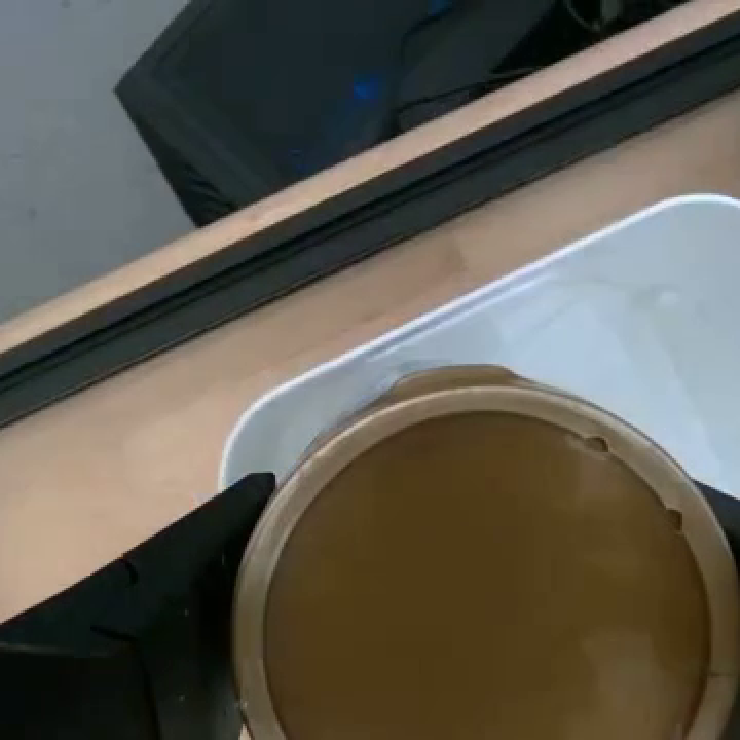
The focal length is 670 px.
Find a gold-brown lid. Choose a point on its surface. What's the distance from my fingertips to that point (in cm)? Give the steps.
Where the fingertips would meet: pixel (453, 493), depth ≈ 11.0 cm
Gold-brown lid: pixel (490, 580), depth ≈ 7.8 cm
Forward = object depth - fingertip depth = 7.8 - 11.0 = -3.2 cm
Right of the fingertips ≈ 0.1 cm
Down from the fingertips ≈ 0.5 cm
Total distance = √(forward² + right² + down²) = √((-3.2)² + 0.1² + 0.5²) = 3.2 cm
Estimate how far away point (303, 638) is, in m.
0.08
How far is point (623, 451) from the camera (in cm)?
7.7
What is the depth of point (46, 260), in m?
1.04
